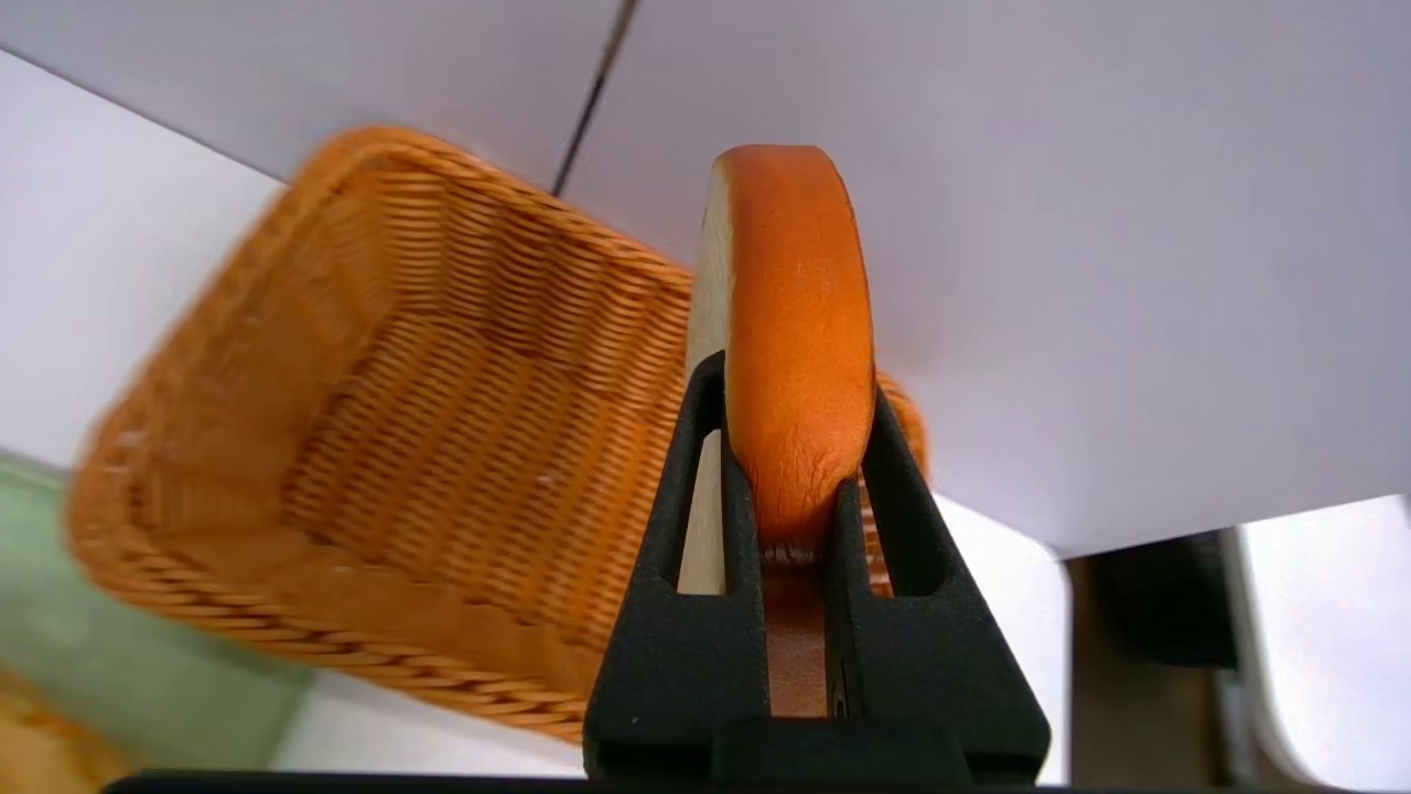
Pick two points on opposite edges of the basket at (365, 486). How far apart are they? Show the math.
Real span ≈ 20.2 cm
Edge pixels: (309, 663), (470, 156)
Apparent span = √((470 − 309)² + (663 − 156)²) = 532 px
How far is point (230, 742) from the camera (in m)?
0.265
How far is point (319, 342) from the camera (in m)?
0.298
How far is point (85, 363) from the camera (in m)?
0.293
